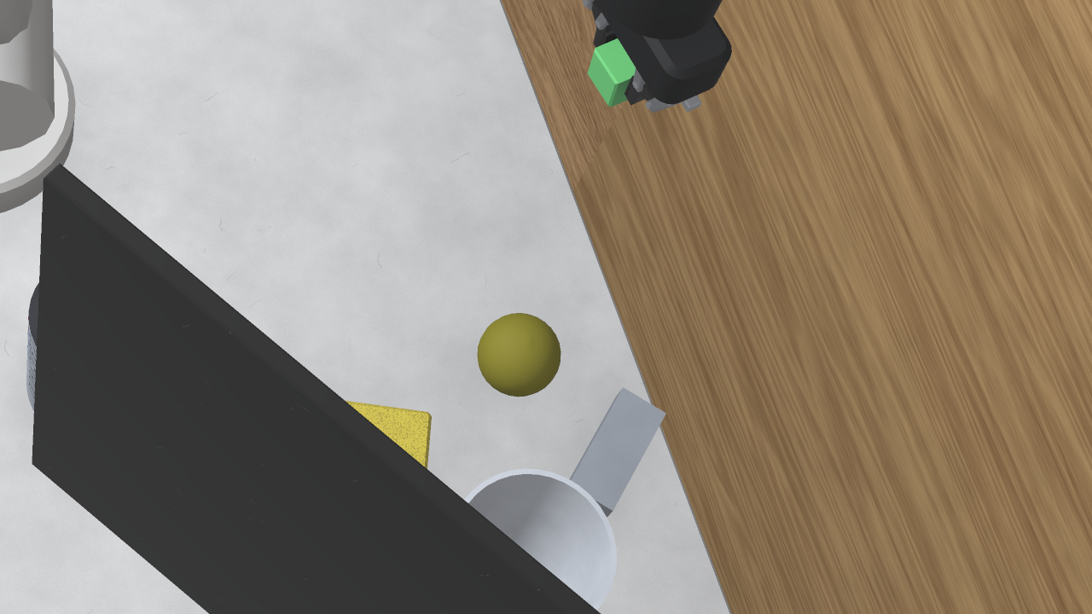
### Camera-to-block at (617, 448) range? Give it in m.
1.22 meters.

### What depth would a depth sensor at the camera report for the ball at (519, 355)? Give it in m.
1.20 meters.

### Is the cube at (611, 72) less than 0.78 meters away from where the picture was taken? Answer yes or no.
No.

### Tell me the depth offset from pixel (665, 13) to pixel (417, 110). Give it in m.
0.19 meters.

### Pixel (927, 107) — depth? Give it in m.
1.56 meters.

### does pixel (543, 201) sit closer to the lens than pixel (537, 14) does
Answer yes or no.
Yes.

